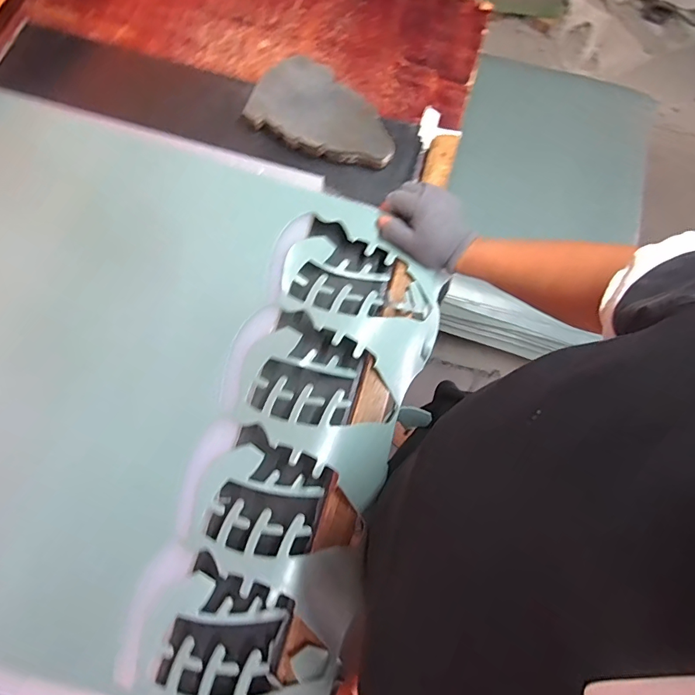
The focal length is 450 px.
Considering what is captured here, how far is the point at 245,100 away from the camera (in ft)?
1.952

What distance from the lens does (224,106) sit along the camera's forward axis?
0.607 meters

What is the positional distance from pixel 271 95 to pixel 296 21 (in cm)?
17.1

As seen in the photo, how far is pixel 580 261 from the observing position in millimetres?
426

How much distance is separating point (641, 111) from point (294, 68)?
159.5 centimetres

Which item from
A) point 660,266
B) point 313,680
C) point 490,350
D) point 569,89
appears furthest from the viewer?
point 569,89

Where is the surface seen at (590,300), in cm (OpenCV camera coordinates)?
(23.6, -4.6, 43.5)

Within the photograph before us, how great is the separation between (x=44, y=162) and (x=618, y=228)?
2.055 metres

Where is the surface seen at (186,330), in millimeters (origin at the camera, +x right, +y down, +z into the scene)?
(-242, -26, 671)

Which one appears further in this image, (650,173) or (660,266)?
(650,173)

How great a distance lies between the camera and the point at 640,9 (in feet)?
5.873

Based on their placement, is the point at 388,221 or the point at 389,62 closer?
the point at 388,221

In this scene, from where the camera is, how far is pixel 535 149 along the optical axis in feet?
5.672

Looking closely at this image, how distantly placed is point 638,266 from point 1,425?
2.254 ft

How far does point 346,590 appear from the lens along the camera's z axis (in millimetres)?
443

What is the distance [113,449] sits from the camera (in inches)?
23.54

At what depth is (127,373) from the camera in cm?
63.9

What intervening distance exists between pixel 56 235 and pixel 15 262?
2.47 inches

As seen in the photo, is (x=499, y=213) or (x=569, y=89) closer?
(x=569, y=89)

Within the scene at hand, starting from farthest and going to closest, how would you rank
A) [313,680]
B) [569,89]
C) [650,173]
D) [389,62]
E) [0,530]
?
1. [650,173]
2. [569,89]
3. [389,62]
4. [0,530]
5. [313,680]

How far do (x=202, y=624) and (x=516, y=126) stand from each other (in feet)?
5.975

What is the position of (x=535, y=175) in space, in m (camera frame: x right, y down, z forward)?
(0.759, -0.695, 1.804)

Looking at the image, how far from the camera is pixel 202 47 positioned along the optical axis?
25.32 inches
